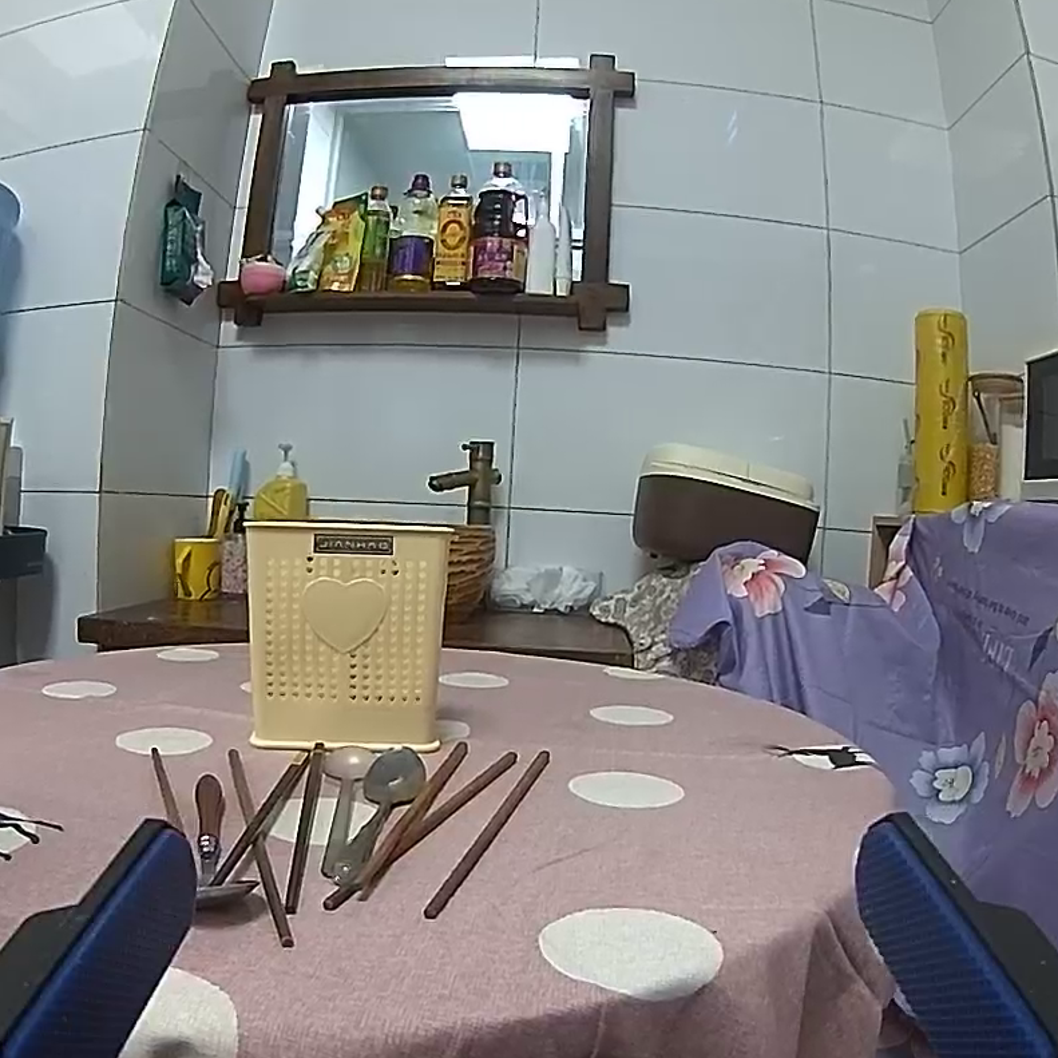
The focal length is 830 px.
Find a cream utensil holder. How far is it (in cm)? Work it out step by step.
Pixel: (347, 602)
Edge pixels: (251, 634), (441, 636)
Size in pixels = sqrt((441 - 251)**2 + (636 - 634)**2) = 190 px
True size ~ 12.9 cm
Distance = focal length * true size / size in pixels = 830 * 12.9 / 190 = 56.4 cm
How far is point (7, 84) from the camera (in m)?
1.065
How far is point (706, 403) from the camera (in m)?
1.460
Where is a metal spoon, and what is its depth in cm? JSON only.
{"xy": [347, 765], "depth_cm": 48.3}
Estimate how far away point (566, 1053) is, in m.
0.250
